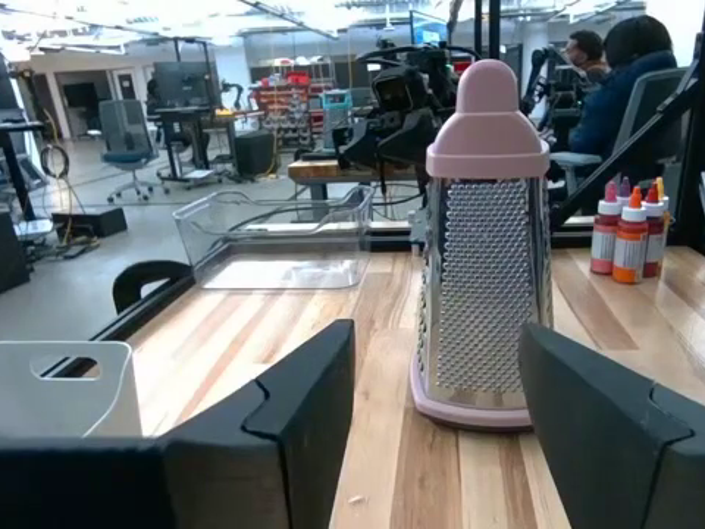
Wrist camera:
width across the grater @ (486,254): 8.4 centimetres
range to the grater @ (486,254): 32.1 centimetres
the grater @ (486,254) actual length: 25.2 centimetres
